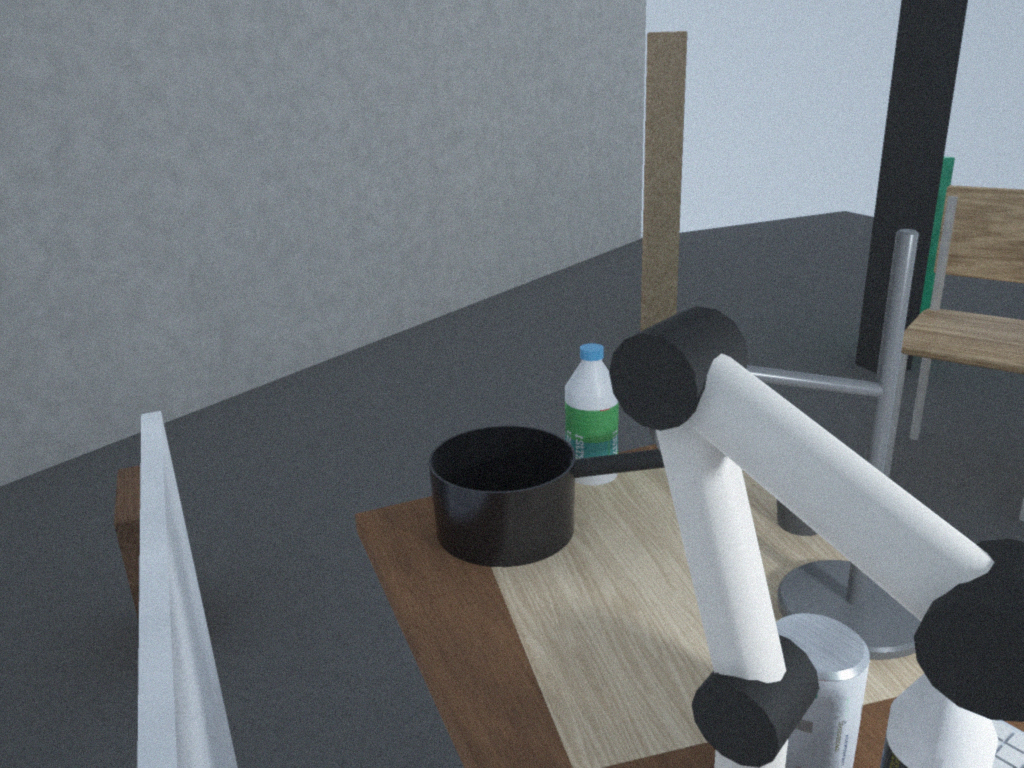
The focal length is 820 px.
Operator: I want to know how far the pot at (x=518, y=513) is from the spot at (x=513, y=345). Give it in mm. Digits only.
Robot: 2997
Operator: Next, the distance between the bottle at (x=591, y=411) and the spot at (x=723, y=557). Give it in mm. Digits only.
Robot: 561
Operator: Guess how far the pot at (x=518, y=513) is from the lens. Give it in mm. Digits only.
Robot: 884
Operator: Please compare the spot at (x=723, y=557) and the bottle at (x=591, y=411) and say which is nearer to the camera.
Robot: spot at (x=723, y=557)
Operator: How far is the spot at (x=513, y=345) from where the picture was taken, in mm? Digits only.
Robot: 3863
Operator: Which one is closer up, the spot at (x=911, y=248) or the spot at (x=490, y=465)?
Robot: spot at (x=911, y=248)
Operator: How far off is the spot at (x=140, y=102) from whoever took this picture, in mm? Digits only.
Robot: 2857
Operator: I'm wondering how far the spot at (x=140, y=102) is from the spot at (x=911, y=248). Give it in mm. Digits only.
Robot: 2852
